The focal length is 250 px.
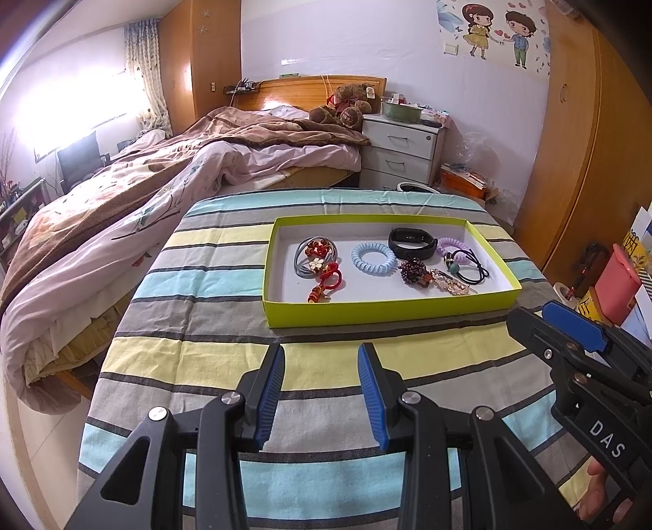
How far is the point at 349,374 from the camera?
194 mm

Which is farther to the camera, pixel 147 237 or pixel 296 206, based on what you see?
pixel 147 237

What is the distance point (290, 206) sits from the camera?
15.63 inches

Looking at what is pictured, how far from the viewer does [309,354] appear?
0.21 m

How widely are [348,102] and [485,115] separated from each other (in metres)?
0.86

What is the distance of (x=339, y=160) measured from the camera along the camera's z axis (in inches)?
41.47

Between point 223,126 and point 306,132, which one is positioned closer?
point 306,132

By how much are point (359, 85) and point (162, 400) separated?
1697 millimetres

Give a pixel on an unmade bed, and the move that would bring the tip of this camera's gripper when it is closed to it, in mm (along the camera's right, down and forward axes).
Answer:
[171,196], offset (-384, -260, 391)

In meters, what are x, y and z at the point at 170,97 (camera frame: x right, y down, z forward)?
(-1.545, -1.894, 1.619)

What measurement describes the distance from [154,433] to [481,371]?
242mm

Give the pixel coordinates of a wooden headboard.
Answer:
[322, 92]

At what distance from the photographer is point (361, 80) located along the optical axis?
1235 mm

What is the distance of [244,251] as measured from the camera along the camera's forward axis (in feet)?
1.02

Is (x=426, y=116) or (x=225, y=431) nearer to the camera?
(x=225, y=431)

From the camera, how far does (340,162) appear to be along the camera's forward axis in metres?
1.06

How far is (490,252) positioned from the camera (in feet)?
0.90

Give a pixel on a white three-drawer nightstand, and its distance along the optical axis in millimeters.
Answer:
(401,153), 1098 millimeters

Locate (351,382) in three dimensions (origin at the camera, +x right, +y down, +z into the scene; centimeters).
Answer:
(2.2, 7.7, 18.9)

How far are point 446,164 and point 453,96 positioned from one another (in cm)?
48.7

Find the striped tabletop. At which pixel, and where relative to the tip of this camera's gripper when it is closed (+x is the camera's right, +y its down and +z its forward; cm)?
[196,359], offset (-11.2, 3.1, 6.4)
